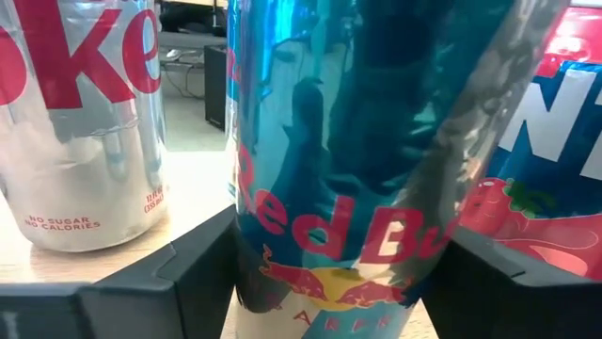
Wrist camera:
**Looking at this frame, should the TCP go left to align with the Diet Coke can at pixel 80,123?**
Yes

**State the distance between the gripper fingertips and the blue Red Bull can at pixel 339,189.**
The gap is 0.054 m.

